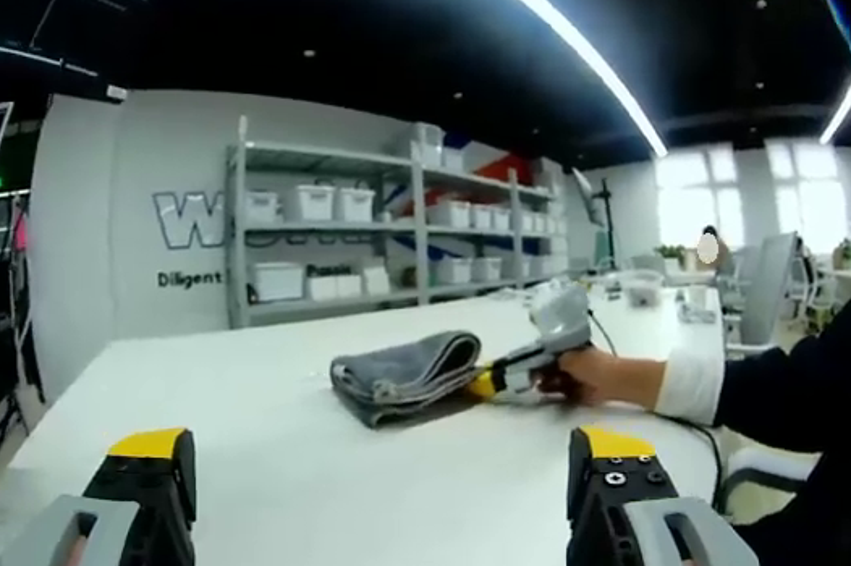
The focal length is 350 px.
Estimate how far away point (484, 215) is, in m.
3.485
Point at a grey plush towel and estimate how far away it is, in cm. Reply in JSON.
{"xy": [390, 384], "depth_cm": 40.0}
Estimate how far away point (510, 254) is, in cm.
425.2
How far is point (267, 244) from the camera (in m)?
2.752
